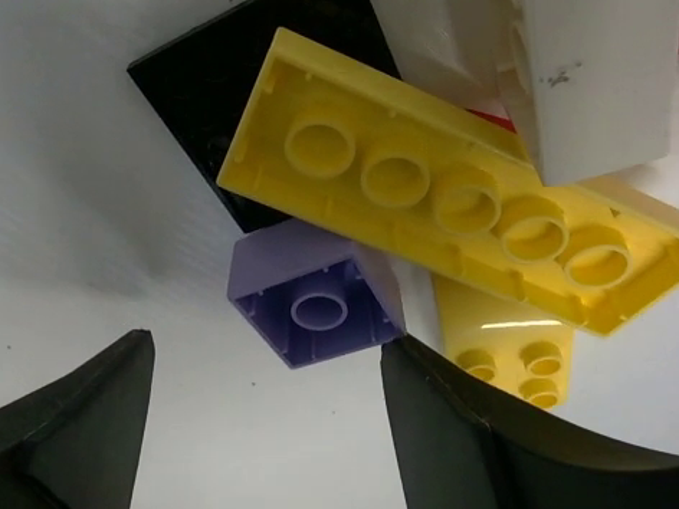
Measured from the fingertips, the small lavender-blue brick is 3.3 cm away.
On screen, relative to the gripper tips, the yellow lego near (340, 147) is higher.
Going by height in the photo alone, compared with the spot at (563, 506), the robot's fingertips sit higher.
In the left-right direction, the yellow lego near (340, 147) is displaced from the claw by 1.5 cm to the right.
